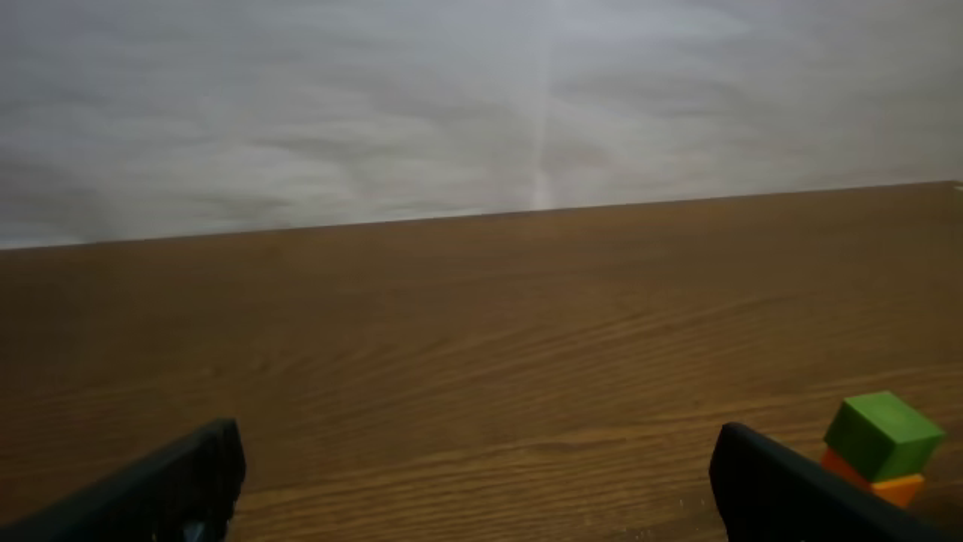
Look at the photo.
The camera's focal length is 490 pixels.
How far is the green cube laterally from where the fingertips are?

Right: 17.6 cm

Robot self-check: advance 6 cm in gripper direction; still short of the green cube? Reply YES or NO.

YES

